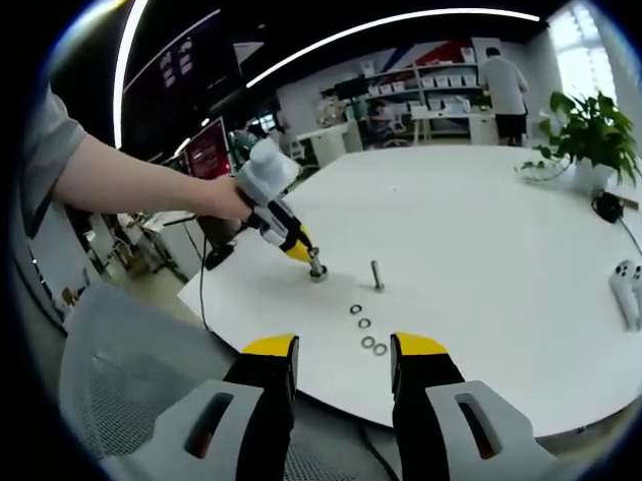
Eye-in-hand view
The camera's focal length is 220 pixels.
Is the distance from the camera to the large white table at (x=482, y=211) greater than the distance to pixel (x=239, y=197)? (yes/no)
yes
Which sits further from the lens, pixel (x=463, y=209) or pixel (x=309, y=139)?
pixel (x=309, y=139)
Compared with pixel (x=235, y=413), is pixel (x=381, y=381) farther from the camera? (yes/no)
yes
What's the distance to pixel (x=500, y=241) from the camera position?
about 30.9 cm
